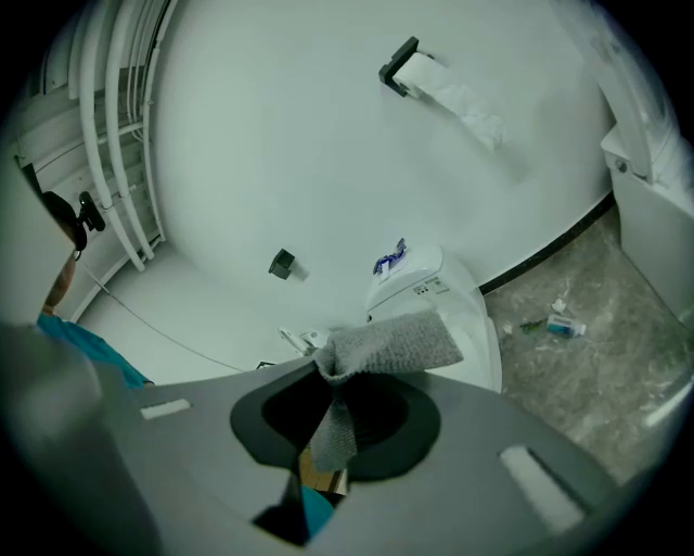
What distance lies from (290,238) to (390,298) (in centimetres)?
66.5

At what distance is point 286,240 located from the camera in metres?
0.940

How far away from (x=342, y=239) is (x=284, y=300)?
899 mm

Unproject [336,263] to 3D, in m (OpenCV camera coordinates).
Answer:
(-0.055, -0.065, 0.957)

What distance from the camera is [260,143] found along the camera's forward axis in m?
0.576

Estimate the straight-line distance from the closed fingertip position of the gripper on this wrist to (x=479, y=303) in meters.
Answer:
0.632

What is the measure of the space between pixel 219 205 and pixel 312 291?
0.893m

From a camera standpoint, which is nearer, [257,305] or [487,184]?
[487,184]

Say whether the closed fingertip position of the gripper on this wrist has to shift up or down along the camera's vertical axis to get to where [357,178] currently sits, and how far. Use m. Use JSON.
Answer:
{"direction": "up", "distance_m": 0.444}

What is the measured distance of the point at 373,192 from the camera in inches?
24.94

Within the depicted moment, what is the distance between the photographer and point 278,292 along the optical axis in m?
1.360

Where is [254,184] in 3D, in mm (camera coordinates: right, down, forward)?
(-480, -473, 726)

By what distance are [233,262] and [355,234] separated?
1121 mm

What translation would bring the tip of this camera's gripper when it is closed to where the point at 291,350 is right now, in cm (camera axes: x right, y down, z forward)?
(-63.9, 84.3, 166.2)

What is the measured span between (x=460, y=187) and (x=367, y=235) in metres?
0.455

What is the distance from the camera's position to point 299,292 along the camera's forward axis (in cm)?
127.0

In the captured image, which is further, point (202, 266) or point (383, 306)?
point (202, 266)

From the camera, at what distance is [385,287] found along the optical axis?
1.922ft

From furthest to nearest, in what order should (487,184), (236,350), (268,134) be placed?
(236,350)
(268,134)
(487,184)

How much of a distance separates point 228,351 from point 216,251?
3.371ft

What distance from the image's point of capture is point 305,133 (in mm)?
521

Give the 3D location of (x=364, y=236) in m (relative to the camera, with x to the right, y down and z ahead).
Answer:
(0.093, -0.187, 0.787)

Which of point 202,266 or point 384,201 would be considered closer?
point 384,201

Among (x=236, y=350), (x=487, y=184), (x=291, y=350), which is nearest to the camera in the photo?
(x=487, y=184)

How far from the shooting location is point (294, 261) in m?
1.040

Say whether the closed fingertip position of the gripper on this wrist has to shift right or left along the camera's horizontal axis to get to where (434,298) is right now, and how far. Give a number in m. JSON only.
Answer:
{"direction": "right", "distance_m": 0.316}

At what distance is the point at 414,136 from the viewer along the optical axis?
44.2 cm
